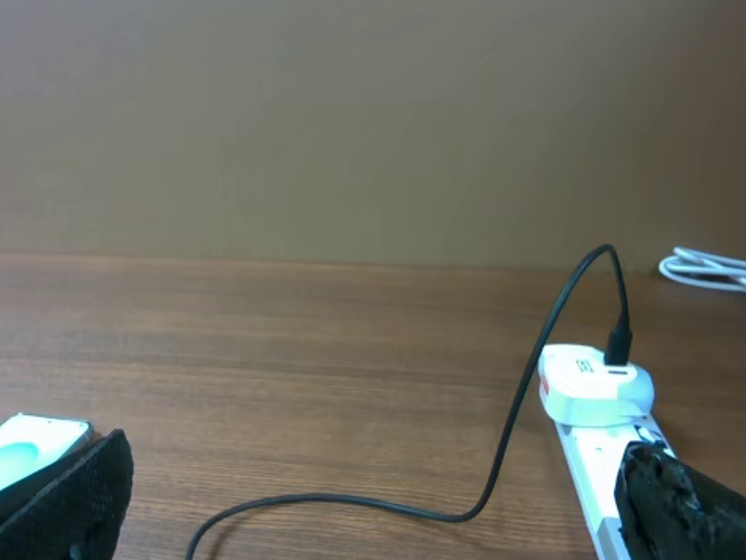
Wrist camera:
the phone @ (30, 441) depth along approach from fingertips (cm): 19.4
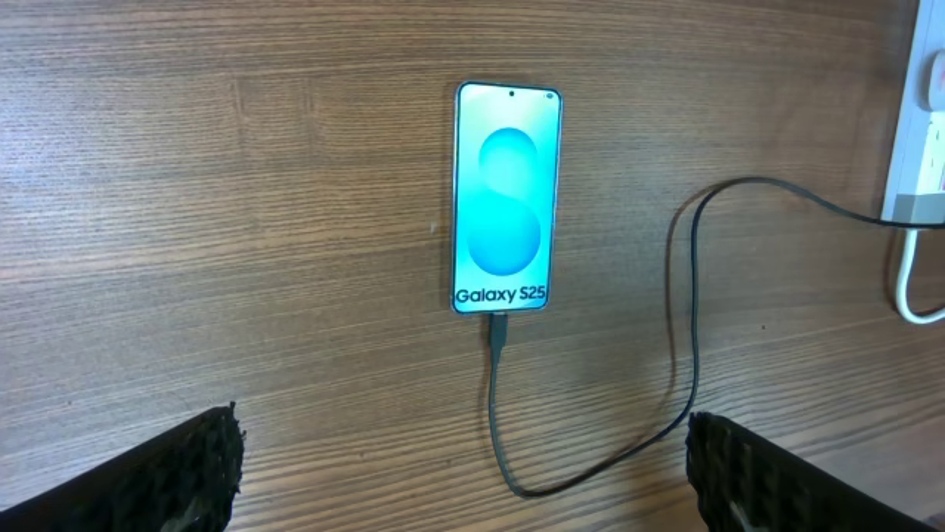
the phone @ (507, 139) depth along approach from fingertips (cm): 23.5
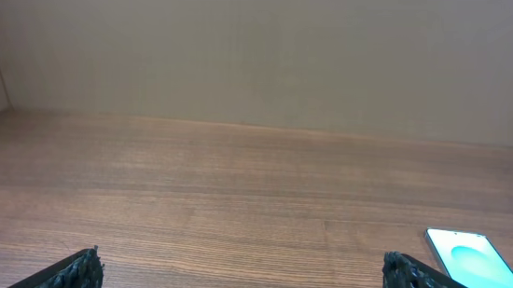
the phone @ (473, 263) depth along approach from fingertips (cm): 17.1
